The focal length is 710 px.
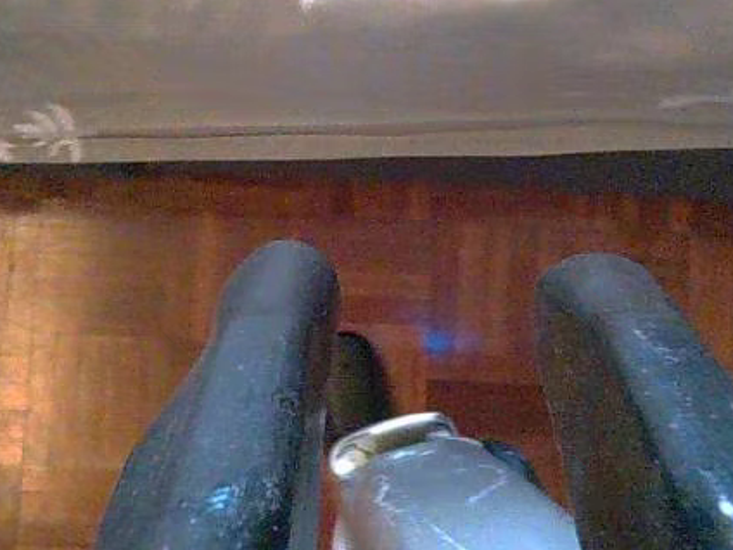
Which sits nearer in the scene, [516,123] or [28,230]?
[516,123]

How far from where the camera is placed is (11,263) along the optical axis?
0.669 m

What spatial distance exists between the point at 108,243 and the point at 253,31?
43.6 cm

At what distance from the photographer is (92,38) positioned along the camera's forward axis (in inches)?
11.55

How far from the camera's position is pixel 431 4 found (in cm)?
26.9

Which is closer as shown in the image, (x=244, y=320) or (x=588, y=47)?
(x=244, y=320)

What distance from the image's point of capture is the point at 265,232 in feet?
2.192

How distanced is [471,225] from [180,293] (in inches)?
11.27

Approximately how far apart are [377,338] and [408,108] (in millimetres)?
375

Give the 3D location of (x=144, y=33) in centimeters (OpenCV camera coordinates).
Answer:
(-9.3, -10.1, 29.0)

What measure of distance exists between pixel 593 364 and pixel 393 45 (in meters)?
0.233

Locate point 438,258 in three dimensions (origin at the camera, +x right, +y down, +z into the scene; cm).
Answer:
(7.0, -1.6, 67.2)

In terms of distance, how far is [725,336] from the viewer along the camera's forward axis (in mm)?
682

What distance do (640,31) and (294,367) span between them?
26.5 centimetres

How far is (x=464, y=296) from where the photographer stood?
67.6 centimetres

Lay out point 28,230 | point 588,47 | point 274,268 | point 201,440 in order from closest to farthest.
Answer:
point 201,440 < point 274,268 < point 588,47 < point 28,230

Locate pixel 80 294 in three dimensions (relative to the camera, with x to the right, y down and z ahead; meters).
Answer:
(-0.273, 0.019, 0.672)

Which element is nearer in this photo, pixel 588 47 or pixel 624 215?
pixel 588 47

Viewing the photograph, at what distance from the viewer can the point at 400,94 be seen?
32.2 centimetres

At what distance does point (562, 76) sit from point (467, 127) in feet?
0.199

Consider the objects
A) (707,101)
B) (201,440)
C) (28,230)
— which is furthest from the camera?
(28,230)

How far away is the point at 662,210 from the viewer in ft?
2.201

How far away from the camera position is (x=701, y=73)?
306mm
